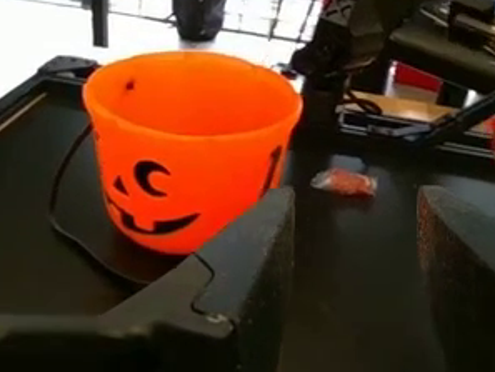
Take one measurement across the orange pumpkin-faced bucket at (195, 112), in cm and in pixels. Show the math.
Real span ≈ 15.5 cm
Opposite edges: (100, 168), (292, 127)
Span in the image = √((292 − 100)² + (168 − 127)²) = 196 px
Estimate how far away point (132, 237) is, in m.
0.448
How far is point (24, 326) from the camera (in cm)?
3.7
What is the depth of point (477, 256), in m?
0.073
